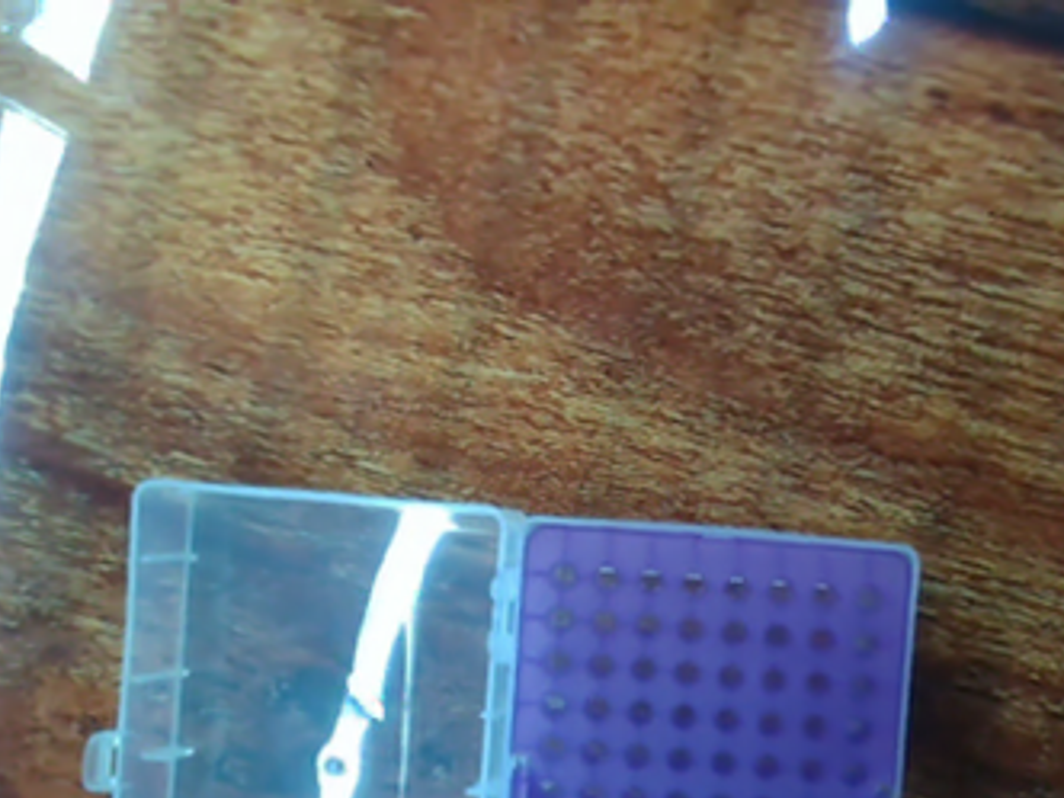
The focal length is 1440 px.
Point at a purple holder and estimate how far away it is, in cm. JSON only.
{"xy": [709, 642], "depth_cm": 29.5}
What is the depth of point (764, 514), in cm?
34.0
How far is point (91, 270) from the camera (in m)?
0.340
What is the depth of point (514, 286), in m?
0.339
